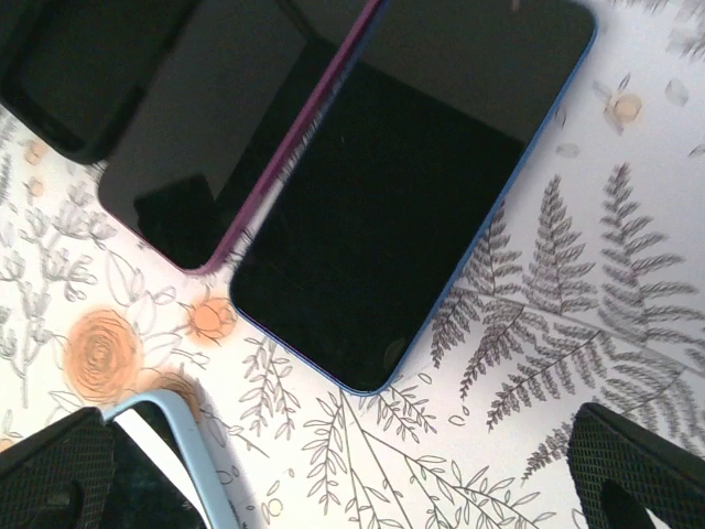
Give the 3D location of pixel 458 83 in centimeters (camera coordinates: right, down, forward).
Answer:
(3.6, -6.1, 16.0)

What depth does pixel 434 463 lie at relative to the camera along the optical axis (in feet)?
0.51

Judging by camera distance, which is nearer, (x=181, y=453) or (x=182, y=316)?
(x=181, y=453)

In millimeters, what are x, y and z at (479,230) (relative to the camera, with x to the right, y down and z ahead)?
(41, -11, 153)

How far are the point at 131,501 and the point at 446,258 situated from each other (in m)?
0.15

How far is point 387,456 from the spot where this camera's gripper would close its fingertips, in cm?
7.3

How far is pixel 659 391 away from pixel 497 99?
102 mm

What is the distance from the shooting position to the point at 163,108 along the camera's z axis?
0.19m

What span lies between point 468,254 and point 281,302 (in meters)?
0.07

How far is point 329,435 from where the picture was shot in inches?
6.54

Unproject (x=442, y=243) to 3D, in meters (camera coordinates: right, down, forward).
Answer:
(0.029, -0.007, 0.156)

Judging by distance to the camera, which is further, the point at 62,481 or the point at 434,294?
the point at 434,294

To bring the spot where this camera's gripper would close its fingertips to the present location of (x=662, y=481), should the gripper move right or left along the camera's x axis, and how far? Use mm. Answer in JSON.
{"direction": "right", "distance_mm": 47}

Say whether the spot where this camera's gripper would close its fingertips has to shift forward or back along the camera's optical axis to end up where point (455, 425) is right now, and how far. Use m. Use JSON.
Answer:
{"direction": "forward", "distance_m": 0.061}

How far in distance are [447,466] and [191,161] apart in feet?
0.48

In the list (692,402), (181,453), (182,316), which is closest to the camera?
(692,402)

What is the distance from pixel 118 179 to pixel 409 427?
15.3cm

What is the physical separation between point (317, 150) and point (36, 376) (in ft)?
0.53

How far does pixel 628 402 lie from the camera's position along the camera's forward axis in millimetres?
144

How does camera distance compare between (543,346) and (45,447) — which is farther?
(543,346)

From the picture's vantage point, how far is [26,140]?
223 millimetres

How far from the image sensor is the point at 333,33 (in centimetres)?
17.5

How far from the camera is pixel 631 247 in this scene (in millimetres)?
149

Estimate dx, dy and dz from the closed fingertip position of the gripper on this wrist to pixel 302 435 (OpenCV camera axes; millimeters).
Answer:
(-16, 27, 74)

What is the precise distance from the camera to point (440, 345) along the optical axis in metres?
0.16

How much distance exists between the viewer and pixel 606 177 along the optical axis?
15.4cm

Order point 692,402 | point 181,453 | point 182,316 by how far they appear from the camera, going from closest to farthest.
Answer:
1. point 692,402
2. point 181,453
3. point 182,316
